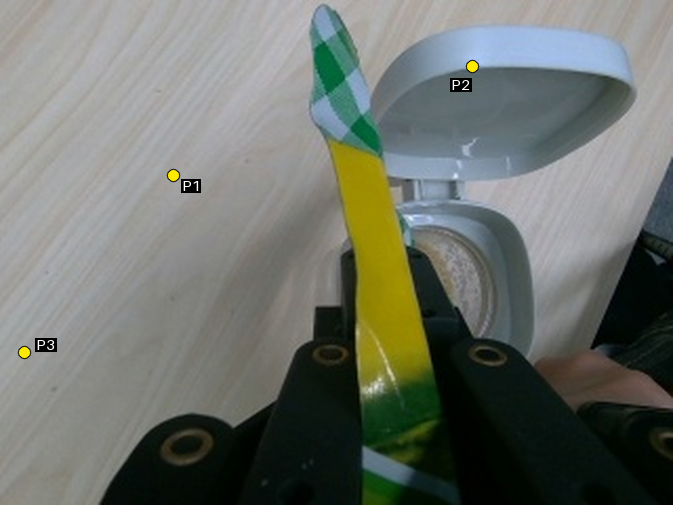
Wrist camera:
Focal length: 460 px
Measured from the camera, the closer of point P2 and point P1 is point P2.
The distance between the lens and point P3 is 9.8 inches.
